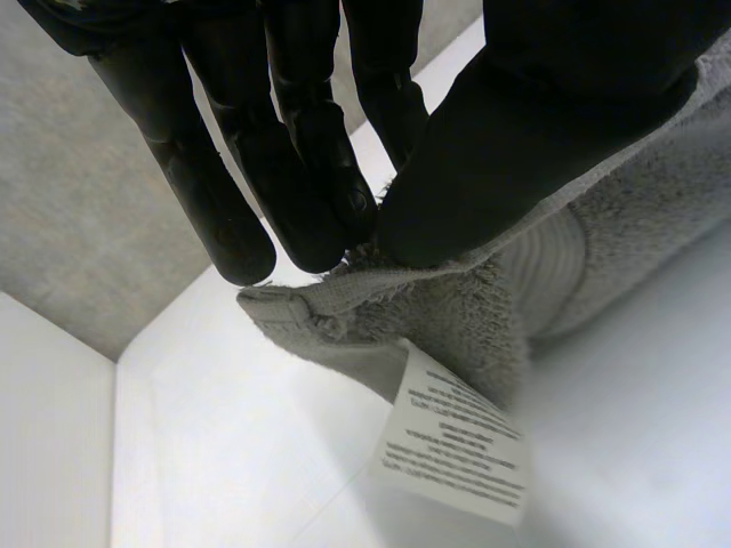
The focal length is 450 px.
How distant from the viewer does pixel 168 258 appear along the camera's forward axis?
2.371 ft

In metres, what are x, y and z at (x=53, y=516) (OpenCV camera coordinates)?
(-0.285, 0.217, 0.404)

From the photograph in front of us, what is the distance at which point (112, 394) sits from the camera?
632 mm

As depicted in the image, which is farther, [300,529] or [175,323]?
[175,323]

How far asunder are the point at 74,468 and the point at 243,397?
7.85 inches

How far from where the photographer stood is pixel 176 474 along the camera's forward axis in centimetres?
43.0

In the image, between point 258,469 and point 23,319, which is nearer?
point 258,469

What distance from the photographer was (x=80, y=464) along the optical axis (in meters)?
0.480

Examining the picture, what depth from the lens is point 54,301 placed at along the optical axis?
26.32 inches

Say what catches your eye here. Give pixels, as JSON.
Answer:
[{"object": "white care label", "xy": [455, 438]}]

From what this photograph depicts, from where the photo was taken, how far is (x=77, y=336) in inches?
27.34

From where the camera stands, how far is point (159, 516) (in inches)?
15.86

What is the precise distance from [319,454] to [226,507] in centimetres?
9.4

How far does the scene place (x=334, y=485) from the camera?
32.3cm

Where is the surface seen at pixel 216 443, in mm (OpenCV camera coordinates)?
(-144, 159, 428)

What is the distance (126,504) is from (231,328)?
216 millimetres

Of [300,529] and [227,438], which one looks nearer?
[300,529]

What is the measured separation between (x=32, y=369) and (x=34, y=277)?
16.9cm
